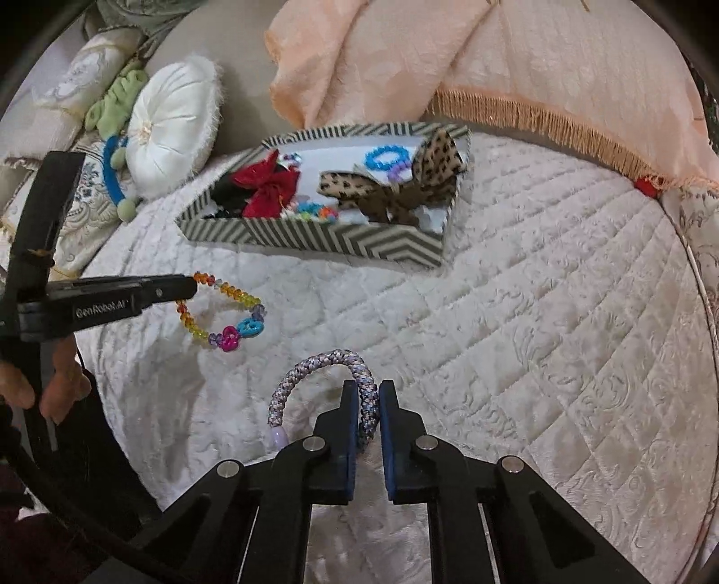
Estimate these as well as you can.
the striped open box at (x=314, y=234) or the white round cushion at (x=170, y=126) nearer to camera the striped open box
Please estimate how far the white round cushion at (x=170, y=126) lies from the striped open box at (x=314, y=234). 0.544 metres
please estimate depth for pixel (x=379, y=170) 0.295 metres
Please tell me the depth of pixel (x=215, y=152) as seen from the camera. 0.587 metres
